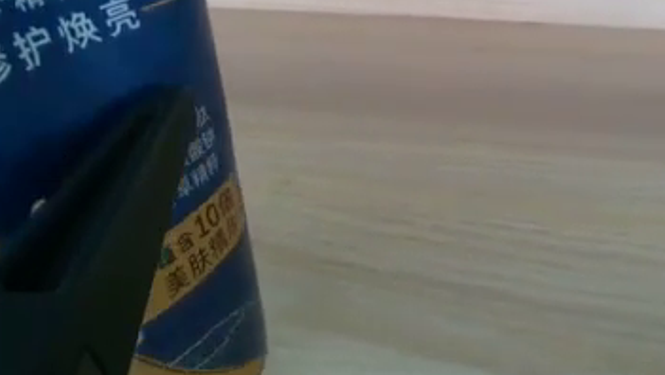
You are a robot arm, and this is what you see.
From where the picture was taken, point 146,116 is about 11.0cm away.
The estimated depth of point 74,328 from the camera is 8.0cm.
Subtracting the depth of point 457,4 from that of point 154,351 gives -28.1cm.
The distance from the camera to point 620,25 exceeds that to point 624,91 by 6.2cm.
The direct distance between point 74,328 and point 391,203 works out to 20.8cm.
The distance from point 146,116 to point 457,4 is 34.7cm.
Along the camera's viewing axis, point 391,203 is 27.9cm out.
